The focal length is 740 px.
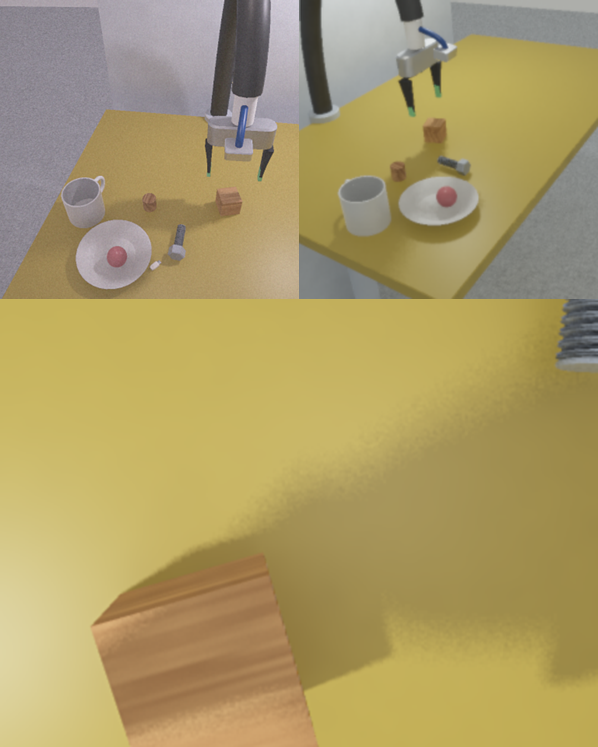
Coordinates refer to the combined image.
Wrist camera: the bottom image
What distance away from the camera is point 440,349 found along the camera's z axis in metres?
0.23

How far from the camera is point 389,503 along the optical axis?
0.23 meters

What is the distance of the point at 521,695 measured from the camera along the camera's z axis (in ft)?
0.78

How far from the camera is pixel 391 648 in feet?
0.77

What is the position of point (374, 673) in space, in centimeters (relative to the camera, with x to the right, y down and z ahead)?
(2.4, 4.8, 23.4)

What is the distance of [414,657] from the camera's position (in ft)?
0.77

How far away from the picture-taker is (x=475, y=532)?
9.15 inches

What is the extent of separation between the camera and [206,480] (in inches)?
8.85

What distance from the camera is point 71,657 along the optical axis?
0.742 ft

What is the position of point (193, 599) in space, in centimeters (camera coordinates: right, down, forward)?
(-2.6, 1.9, 18.1)

